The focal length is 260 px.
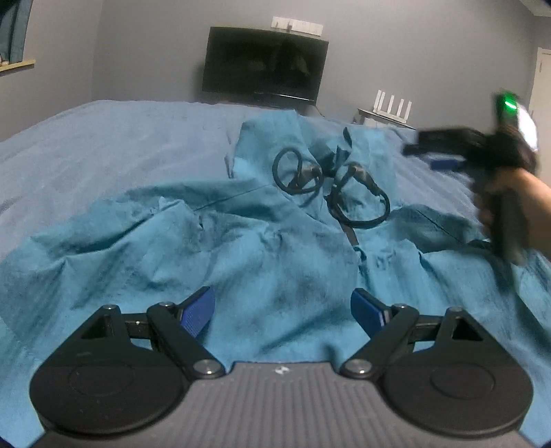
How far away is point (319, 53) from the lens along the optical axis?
1425 mm

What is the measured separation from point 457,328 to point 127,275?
0.193 m

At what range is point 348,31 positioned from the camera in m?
1.424

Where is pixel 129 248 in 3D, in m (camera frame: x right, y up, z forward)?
(-0.105, -0.013, 0.157)

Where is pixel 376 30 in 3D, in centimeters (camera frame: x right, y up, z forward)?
(73.7, 151.7, 140.0)

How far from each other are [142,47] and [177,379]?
7.523 ft

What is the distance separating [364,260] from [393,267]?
31 mm

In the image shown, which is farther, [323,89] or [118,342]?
[323,89]

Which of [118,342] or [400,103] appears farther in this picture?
[400,103]

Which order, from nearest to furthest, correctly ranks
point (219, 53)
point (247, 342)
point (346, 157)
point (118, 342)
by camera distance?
point (118, 342) < point (247, 342) < point (346, 157) < point (219, 53)

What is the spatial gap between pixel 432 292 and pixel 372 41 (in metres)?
2.011

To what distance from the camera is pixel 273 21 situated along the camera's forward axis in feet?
4.606

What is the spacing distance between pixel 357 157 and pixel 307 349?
29.2 cm

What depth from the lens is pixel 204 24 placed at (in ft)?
4.555

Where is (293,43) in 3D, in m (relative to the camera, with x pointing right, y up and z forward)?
(0.091, 1.256, 1.387)

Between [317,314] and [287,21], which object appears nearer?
[317,314]

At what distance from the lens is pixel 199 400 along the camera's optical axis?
1.82 inches

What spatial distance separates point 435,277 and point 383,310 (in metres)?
0.155

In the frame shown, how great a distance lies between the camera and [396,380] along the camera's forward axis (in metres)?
0.050

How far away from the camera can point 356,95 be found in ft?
5.457

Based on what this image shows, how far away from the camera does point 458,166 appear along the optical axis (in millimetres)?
240

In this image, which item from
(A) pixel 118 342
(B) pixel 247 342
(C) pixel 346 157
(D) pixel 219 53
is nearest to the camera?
(A) pixel 118 342

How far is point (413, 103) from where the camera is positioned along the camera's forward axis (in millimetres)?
1663
